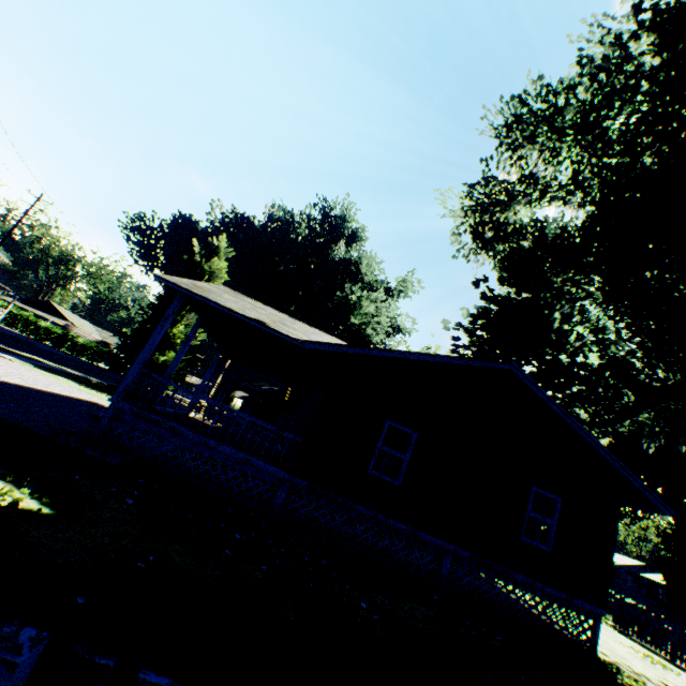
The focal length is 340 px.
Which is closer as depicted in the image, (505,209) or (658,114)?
(658,114)

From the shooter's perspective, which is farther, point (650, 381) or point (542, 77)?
point (542, 77)

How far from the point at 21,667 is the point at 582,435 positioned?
13035mm

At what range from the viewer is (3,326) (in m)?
46.2

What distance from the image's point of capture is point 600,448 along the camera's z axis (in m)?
10.7

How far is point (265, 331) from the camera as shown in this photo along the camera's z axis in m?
10.4

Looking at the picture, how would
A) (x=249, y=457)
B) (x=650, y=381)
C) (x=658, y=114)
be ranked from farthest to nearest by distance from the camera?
(x=650, y=381)
(x=658, y=114)
(x=249, y=457)

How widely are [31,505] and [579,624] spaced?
1356 cm

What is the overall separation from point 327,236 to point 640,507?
53.8 meters

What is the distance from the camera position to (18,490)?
15.1 ft

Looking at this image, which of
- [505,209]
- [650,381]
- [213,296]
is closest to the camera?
[213,296]

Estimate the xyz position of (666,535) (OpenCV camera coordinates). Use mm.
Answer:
(30386, 18090, 32250)

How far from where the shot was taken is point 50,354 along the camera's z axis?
1286 inches

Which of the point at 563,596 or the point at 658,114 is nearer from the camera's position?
the point at 563,596

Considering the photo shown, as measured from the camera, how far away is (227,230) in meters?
41.4

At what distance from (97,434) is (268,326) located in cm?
510

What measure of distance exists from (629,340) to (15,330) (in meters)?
67.3

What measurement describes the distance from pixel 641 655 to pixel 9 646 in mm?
19166

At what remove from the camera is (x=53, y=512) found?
440 cm

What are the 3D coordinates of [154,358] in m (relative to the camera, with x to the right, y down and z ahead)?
(-12.90, 1.07, 23.52)

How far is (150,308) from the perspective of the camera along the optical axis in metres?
24.5

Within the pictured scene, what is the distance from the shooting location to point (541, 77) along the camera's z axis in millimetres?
18047

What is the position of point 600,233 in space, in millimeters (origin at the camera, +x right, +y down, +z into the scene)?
(11209, -4777, 14914)
